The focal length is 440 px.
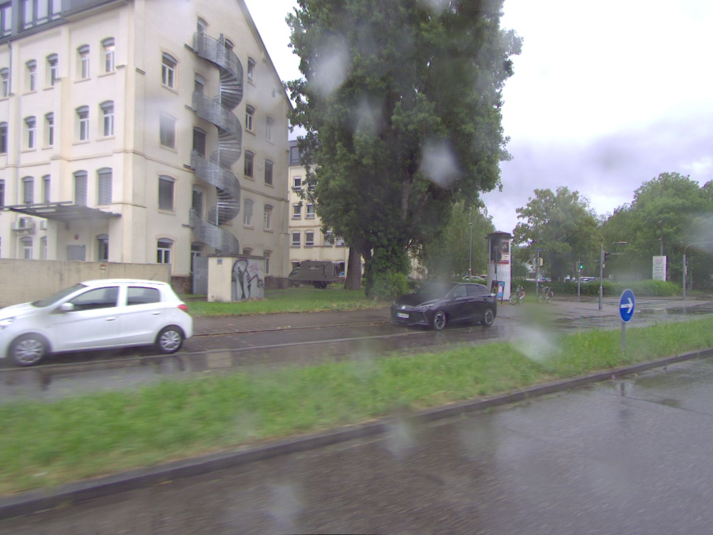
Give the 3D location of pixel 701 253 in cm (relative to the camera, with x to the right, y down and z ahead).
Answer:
(4709, -184, 6222)

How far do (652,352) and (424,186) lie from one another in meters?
11.3

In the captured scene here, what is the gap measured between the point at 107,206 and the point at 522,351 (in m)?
24.6

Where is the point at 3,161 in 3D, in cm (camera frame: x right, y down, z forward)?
(-2313, -671, 2780)

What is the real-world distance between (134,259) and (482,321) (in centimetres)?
1642

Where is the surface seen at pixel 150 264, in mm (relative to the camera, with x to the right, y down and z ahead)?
(-10563, -146, 22006)

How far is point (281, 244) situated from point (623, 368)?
111 ft

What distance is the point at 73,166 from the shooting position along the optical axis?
25798 millimetres

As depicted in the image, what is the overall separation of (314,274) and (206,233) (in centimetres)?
2455

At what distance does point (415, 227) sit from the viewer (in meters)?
21.2

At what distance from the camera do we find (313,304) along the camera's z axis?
58.5 ft

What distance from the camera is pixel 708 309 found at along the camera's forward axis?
16956mm

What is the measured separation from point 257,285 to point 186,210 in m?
9.14

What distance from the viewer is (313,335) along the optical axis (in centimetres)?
1149

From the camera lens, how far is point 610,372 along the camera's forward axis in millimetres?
7362

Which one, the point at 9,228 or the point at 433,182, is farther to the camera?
the point at 9,228

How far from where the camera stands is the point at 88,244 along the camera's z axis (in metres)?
25.2

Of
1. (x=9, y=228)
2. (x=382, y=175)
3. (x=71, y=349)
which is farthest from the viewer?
(x=9, y=228)

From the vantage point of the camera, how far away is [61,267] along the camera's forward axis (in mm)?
17684

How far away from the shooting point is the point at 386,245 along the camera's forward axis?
21.1 metres

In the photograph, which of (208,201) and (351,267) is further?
(351,267)

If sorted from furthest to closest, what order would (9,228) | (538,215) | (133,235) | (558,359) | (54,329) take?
(538,215) → (9,228) → (133,235) → (54,329) → (558,359)

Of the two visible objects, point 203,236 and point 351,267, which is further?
point 351,267
